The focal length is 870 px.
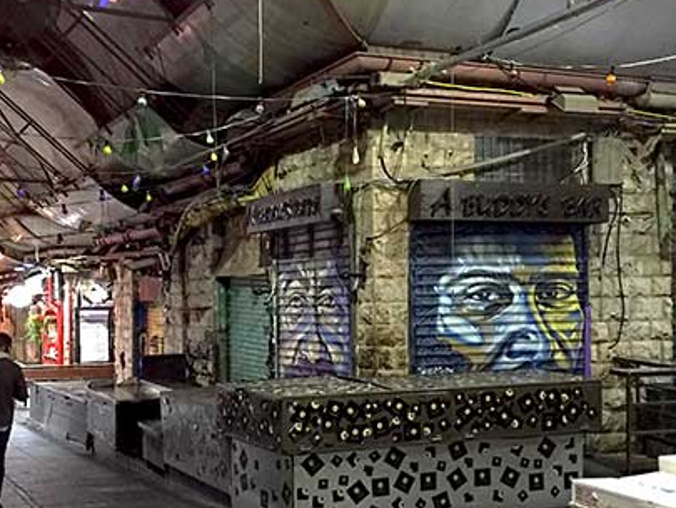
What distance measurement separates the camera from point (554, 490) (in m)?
8.06

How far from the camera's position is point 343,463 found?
293 inches

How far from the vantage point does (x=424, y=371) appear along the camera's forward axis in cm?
994

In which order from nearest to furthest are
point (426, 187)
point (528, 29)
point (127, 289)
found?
point (528, 29), point (426, 187), point (127, 289)

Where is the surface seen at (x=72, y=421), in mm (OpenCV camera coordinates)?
(-4511, 2858, 14927)

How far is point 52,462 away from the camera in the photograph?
1308cm

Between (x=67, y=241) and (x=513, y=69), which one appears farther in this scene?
(x=67, y=241)

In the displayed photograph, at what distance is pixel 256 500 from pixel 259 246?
18.0 ft

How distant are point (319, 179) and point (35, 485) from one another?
520cm

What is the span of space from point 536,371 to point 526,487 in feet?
4.69

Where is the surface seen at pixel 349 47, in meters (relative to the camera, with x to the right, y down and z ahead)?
(0.14, -2.35, 10.09)

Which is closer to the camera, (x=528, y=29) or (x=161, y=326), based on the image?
(x=528, y=29)

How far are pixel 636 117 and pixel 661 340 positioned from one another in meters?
2.79

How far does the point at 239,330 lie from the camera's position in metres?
14.2

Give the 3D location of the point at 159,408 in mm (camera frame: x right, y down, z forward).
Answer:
(-2551, 2210, 12515)

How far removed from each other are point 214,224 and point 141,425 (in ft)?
13.1

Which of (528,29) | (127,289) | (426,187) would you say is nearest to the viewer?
(528,29)

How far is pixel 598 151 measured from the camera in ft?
34.7

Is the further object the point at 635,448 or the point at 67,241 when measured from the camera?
the point at 67,241

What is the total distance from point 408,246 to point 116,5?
6.02 m

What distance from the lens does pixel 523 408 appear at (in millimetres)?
7852

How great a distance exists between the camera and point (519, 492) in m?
7.94

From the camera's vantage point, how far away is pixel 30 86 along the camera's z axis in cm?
1612
